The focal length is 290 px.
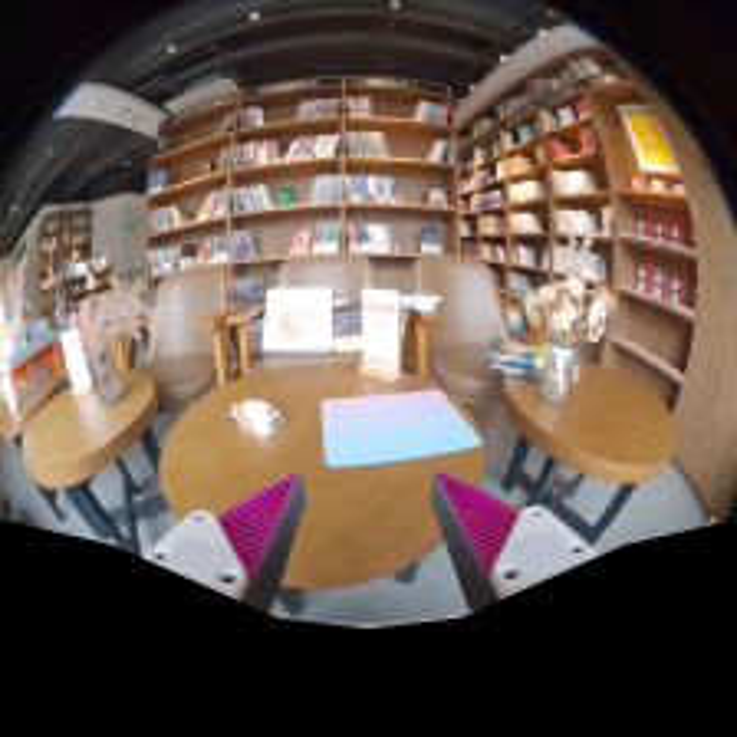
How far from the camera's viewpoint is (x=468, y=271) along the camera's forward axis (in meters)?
1.281

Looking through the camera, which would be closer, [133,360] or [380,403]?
[380,403]

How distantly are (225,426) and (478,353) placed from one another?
995mm

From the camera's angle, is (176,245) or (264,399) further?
(176,245)

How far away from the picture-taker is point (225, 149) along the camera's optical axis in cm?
148.6

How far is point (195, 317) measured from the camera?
1.165 metres

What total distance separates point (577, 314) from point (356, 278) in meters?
0.964

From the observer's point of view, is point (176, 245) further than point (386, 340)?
Yes

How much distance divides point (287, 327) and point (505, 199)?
3.014 meters

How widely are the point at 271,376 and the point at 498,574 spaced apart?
701mm

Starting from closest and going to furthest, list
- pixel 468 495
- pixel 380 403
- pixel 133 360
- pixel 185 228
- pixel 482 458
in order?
pixel 468 495, pixel 482 458, pixel 380 403, pixel 133 360, pixel 185 228

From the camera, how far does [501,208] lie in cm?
269.1

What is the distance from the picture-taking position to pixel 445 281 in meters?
1.264

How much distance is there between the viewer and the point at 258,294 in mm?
1994

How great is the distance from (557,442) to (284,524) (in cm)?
52.1

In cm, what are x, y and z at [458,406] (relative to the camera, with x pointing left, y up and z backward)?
(-18.5, -8.0, -56.7)

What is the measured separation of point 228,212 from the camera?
168.9 cm

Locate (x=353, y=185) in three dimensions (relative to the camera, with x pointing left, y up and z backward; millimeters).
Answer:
(106, 1279, -1741)

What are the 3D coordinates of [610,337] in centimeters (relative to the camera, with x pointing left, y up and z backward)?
(-159.0, 19.8, -137.3)

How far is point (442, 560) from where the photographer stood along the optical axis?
26.88 inches

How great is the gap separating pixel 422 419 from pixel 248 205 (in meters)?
2.015

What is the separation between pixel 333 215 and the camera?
2.047 m

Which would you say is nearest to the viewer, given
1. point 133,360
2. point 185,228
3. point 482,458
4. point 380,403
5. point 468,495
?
point 468,495
